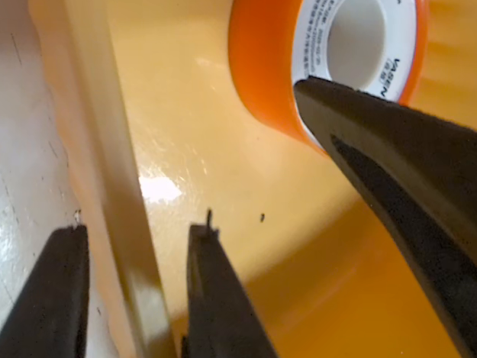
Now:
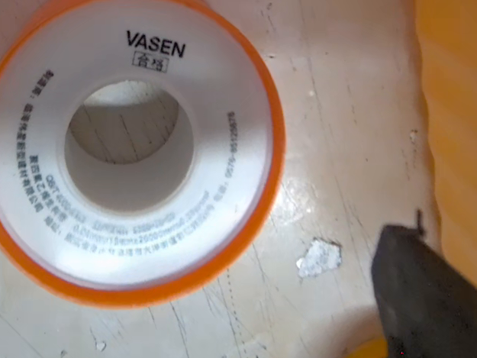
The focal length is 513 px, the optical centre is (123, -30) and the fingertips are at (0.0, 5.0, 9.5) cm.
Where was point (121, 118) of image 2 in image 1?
out of view
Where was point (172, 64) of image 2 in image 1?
out of view
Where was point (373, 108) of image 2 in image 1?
[35, 201]
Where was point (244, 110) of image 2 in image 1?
out of view
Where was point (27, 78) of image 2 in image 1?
out of view
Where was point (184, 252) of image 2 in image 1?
out of view
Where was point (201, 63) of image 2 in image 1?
out of view
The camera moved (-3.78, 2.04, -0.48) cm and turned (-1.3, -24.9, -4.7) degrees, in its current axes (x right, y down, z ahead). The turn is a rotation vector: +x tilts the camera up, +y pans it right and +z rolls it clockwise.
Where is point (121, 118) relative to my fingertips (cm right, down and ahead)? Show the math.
Match in image 1: out of view, so can't triangulate
Depth by eye ~ 13.9 cm
Right of the camera ~ -0.1 cm
Down from the camera ~ 3.7 cm
From the fingertips = (right, down, depth) - fingertips = (-0.1, 3.7, 13.9) - (0.0, 5.0, 9.5) = (-0.1, -1.3, 4.4) cm
If I closed now, would that point be between the fingertips? no
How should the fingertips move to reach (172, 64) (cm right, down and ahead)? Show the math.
Match in image 1: out of view, so can't triangulate
Depth by eye ~ 11.5 cm
Right of the camera = (x - centre x) * depth / focal length = (172 - 123) * 11.5 / 513 = 1.1 cm
Down from the camera = (y - centre y) * depth / focal length = (64 - (-30)) * 11.5 / 513 = 2.1 cm
From the fingertips = (right, down, depth) - fingertips = (1.1, 2.1, 11.5) - (0.0, 5.0, 9.5) = (1.1, -2.9, 2.0) cm
If I closed now, would that point be between the fingertips? no
